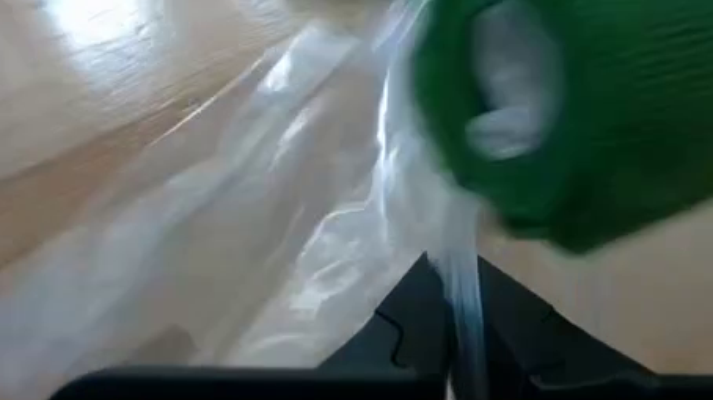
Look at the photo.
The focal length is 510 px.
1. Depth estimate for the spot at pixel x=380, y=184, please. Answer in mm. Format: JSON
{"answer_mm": 190}
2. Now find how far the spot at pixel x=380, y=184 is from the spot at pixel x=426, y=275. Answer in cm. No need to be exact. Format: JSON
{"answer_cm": 10}
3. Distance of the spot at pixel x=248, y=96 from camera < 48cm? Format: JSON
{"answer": true}
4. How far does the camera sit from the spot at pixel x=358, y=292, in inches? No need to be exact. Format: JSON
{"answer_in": 6}
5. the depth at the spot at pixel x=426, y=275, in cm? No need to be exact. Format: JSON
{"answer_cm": 9}
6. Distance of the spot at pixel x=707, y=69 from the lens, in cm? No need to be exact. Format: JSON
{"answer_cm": 6}
